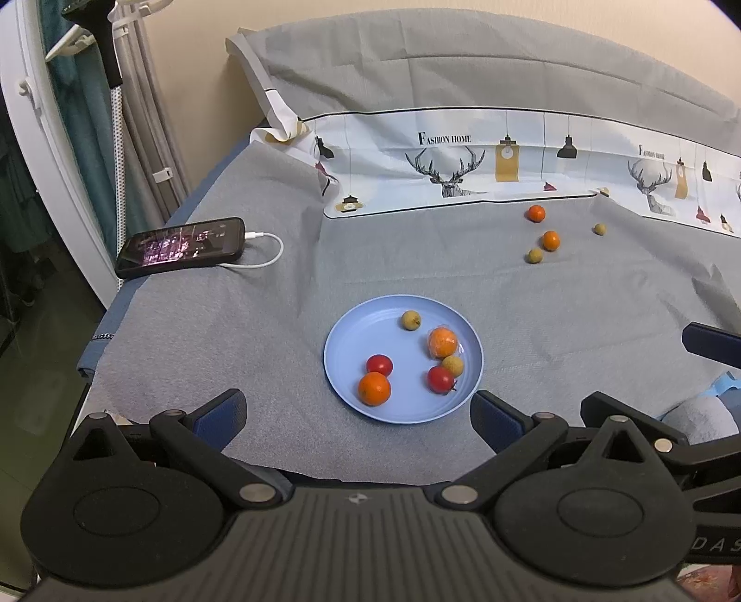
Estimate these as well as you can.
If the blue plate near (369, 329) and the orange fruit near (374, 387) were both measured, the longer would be the blue plate.
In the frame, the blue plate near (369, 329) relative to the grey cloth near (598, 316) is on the left.
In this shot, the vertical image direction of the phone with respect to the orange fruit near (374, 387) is up.
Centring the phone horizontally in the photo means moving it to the right.
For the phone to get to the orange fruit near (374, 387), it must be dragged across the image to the right.
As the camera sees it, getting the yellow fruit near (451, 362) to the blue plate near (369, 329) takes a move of 10.0 cm left, 3.9 cm up and 6.2 cm forward.
